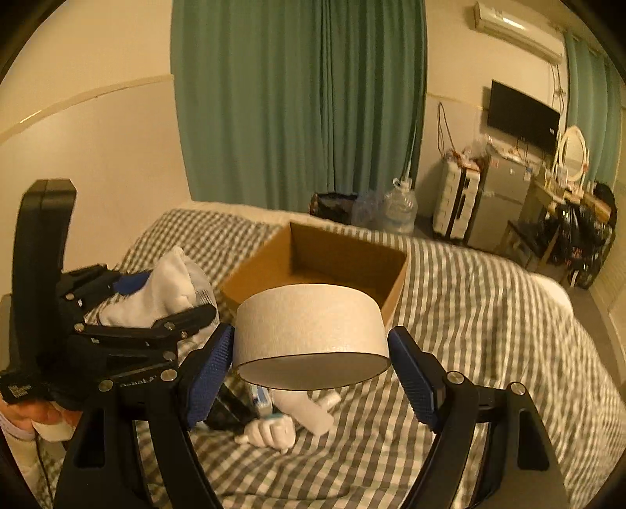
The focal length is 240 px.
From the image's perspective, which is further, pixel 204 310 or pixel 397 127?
pixel 397 127

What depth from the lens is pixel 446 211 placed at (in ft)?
5.369

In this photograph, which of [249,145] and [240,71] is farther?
[249,145]

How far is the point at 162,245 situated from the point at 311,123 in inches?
74.13

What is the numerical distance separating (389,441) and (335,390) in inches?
4.74

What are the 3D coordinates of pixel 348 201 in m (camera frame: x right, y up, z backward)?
(0.348, 0.598, -2.272)

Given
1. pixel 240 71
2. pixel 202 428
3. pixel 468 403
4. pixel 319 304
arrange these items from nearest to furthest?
pixel 468 403, pixel 319 304, pixel 202 428, pixel 240 71

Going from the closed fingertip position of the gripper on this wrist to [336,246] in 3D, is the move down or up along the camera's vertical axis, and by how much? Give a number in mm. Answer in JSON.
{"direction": "up", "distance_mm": 64}

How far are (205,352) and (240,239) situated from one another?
20.55 inches

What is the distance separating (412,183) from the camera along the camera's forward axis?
6.668 feet

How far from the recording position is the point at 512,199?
1.336 meters

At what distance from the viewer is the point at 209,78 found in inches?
32.45

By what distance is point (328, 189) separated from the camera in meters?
2.400

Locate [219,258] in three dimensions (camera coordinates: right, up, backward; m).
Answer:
(-0.218, 0.011, -0.539)

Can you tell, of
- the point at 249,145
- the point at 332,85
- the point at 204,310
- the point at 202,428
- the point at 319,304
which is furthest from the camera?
the point at 332,85

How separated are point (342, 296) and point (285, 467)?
23.0 cm

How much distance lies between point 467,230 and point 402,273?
71.20 inches

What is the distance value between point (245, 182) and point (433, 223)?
1528 millimetres

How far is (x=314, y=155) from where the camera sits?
2093 millimetres

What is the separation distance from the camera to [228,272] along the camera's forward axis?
50.1cm

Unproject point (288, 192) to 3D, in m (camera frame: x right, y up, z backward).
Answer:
(-0.184, 0.545, -1.800)

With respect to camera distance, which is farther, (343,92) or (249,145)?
(343,92)

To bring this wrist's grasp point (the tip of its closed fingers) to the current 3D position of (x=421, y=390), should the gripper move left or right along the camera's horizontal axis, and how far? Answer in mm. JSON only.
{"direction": "right", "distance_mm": 40}

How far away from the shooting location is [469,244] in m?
1.695

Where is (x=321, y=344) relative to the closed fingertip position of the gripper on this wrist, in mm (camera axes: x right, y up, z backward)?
(2, 7, 46)

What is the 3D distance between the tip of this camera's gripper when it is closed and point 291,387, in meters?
0.040

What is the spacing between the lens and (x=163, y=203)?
79.4 cm
